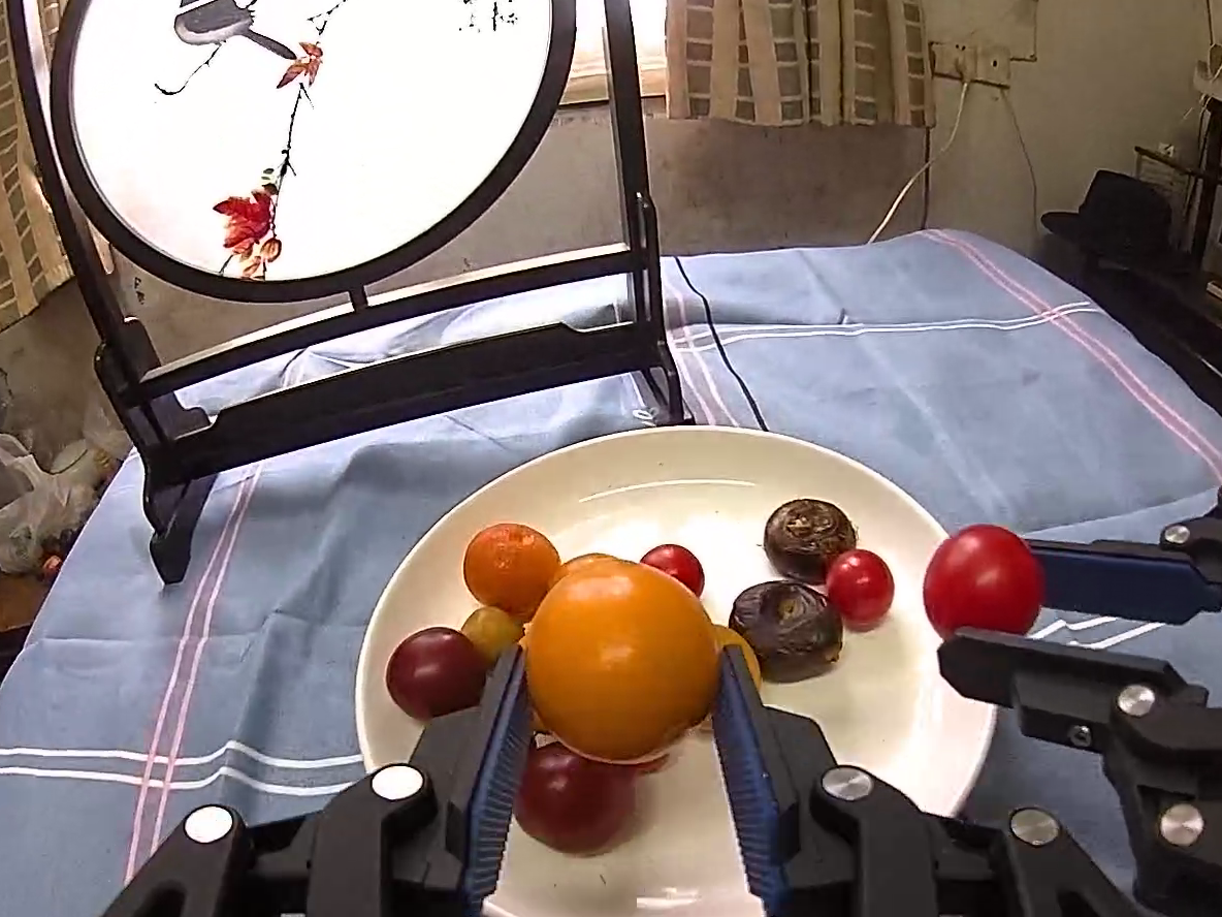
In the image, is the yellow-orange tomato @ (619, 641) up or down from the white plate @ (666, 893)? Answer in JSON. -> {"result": "up"}
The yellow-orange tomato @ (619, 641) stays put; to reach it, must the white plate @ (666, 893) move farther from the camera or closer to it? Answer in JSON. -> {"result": "closer"}
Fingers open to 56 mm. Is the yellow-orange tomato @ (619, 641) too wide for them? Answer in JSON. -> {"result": false}
